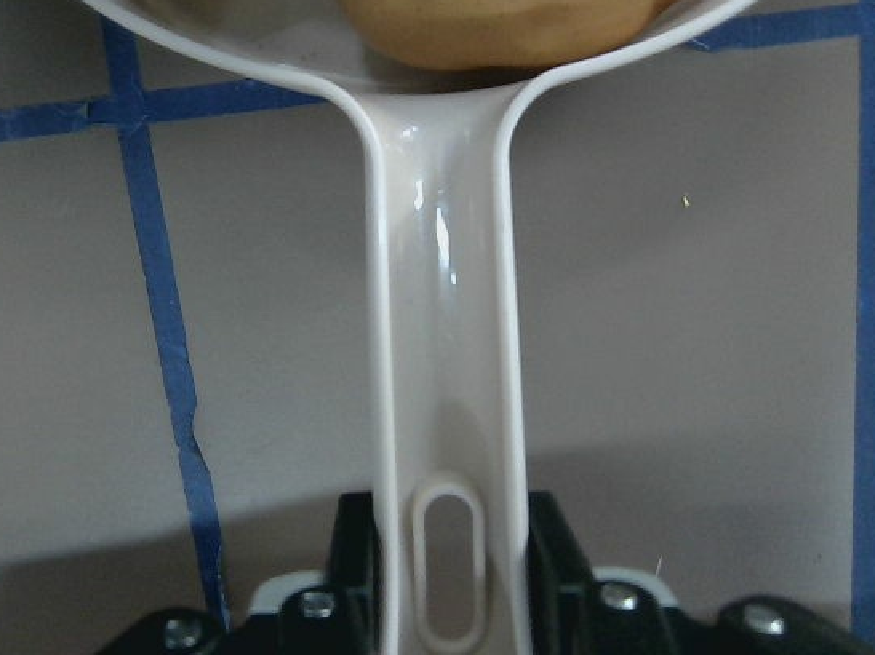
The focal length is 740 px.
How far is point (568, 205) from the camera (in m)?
0.24
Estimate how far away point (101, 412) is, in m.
0.25
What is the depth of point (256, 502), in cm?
25.7
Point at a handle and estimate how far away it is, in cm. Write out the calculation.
Position in the image: (439, 192)
Opposite edges: (373, 371), (519, 370)
Apparent size = √((519 − 373)² + (371 − 370)²) = 146 px
True size ≈ 2.8 cm
Depth = focal length × true size / apparent size = 740 × 2.8 / 146 = 14.2 cm
